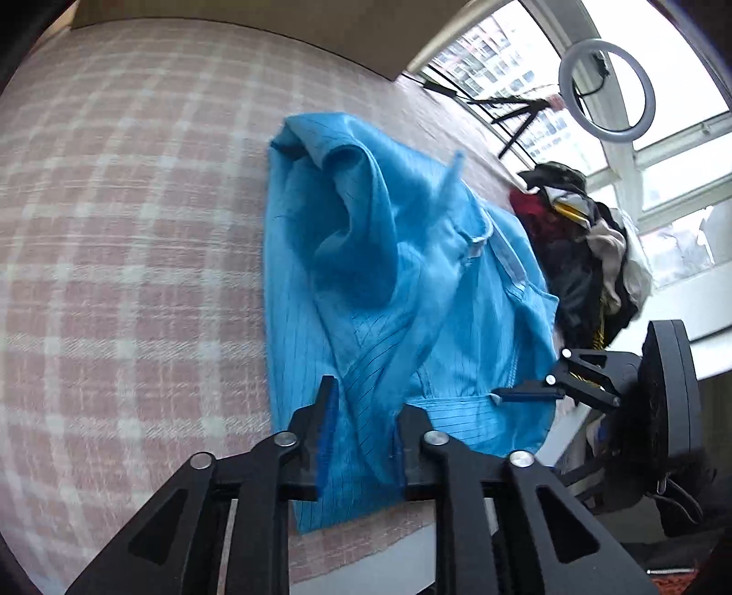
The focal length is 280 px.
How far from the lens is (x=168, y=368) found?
0.377 feet

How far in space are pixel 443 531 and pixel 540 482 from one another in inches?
1.12

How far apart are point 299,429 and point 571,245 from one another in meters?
0.52

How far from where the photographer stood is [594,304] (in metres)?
0.39

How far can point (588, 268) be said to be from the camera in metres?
0.39

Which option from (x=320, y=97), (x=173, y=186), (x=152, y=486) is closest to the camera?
(x=152, y=486)

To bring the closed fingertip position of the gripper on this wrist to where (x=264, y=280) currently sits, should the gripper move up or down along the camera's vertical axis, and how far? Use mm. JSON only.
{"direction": "up", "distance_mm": 51}

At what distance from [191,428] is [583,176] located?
64.4cm

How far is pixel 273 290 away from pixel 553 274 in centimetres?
48.8

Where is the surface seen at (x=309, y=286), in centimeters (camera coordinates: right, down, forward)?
(-3.0, -1.2, 15.5)

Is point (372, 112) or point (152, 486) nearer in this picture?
point (152, 486)

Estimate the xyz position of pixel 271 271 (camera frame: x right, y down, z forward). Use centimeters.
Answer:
(-5.1, -2.1, 15.1)

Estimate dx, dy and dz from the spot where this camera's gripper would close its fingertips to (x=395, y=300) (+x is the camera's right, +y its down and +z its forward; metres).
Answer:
(0.017, -0.039, 0.018)

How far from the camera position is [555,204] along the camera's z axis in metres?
0.39

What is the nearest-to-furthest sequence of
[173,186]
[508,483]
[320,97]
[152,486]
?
1. [508,483]
2. [152,486]
3. [173,186]
4. [320,97]

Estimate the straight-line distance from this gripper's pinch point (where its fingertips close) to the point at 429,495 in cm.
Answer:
7.2

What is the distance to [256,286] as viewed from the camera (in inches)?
5.92

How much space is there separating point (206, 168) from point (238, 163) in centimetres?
2.3

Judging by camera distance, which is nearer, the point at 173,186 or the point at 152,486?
the point at 152,486

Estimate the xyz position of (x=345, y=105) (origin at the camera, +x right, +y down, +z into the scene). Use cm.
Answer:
(-1.9, -21.3, 24.0)

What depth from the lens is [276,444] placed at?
71 millimetres

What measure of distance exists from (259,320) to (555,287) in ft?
1.63

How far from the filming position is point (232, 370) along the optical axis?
0.13 m

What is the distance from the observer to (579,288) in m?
0.39

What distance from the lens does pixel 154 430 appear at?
103 millimetres

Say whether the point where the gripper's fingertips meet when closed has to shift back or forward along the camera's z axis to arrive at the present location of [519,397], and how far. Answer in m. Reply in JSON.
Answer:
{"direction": "forward", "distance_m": 0.041}
